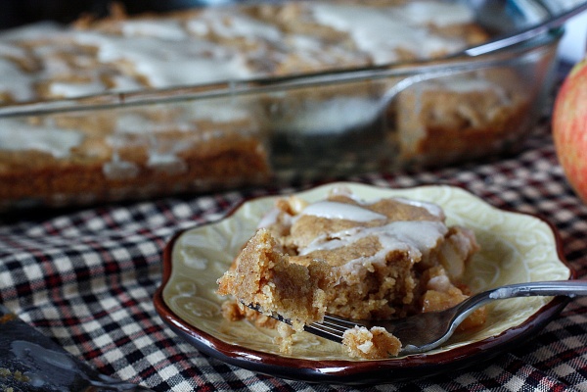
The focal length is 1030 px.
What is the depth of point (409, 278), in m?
0.399
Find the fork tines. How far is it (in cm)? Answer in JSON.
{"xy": [318, 328], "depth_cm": 38.0}
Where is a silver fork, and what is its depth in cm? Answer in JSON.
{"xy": [442, 321], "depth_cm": 38.9}
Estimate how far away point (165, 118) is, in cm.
54.5
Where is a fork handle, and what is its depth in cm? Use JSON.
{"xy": [522, 292], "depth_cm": 38.4}
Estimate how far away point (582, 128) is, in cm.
48.7
